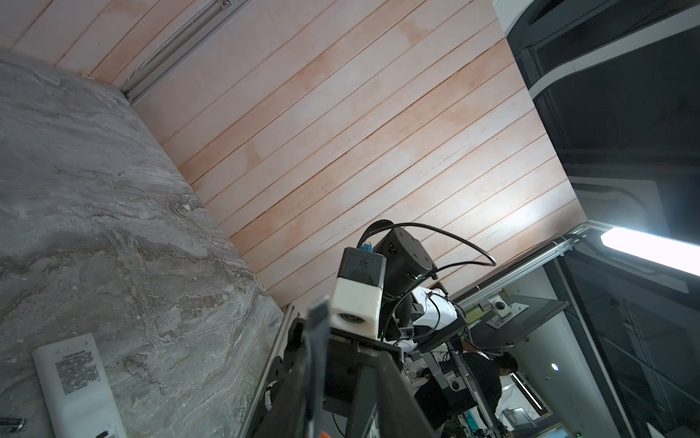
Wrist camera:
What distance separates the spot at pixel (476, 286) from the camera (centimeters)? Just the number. 78.9
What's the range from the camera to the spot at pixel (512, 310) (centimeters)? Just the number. 75.4
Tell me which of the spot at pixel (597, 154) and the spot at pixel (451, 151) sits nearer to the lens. spot at pixel (451, 151)
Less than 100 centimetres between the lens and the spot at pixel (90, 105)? Yep
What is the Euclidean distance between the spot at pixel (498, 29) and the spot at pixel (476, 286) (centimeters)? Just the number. 69.2
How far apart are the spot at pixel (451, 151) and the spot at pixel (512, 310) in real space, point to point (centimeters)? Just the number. 49.2
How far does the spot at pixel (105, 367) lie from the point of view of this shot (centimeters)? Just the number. 31.3
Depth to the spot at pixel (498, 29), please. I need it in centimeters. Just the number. 66.6
